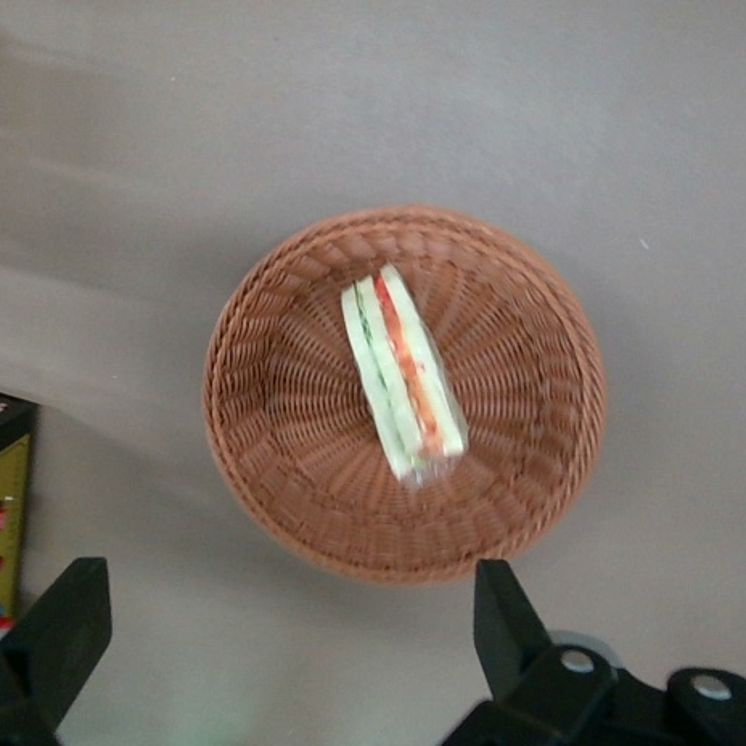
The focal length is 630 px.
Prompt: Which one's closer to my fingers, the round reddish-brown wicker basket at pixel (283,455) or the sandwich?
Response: the sandwich

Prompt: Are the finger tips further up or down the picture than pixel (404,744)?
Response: up

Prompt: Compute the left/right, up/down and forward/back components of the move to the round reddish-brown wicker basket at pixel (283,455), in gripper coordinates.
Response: 1.4 inches left; 3.1 inches down; 13.8 inches forward

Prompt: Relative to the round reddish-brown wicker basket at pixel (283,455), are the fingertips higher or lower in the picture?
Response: lower

